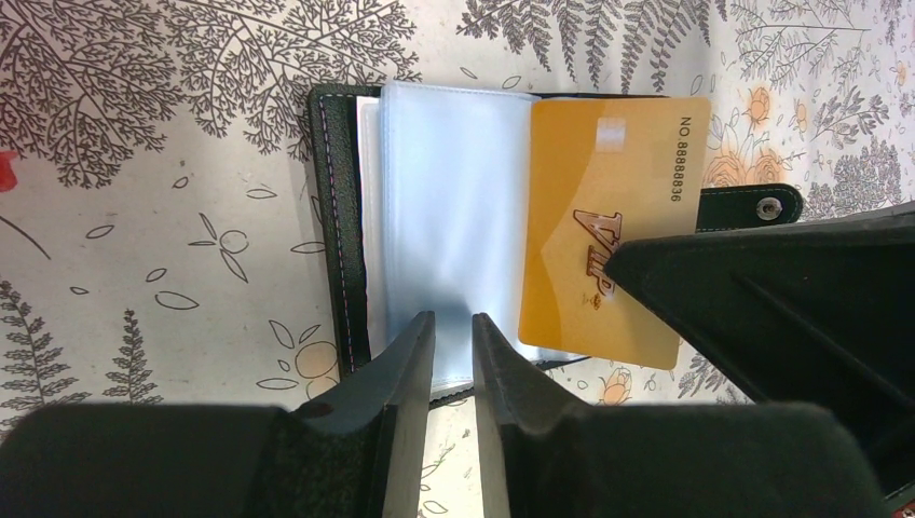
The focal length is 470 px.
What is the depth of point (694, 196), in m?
0.138
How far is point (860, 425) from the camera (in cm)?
11.8
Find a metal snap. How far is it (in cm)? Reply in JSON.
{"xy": [770, 205], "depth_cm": 19.2}
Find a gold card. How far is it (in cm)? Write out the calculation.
Pixel: (617, 148)
Edges: (598, 356), (622, 99)
Span in pixels = sqrt((622 - 598)**2 + (356 - 99)**2) = 258 px
True span ~ 8.3 cm
Distance from the camera = focal length * true span / span in pixels = 470 * 8.3 / 258 = 15.1 cm
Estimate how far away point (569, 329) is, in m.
0.161
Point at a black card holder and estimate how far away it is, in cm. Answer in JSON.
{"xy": [732, 205], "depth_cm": 19.4}
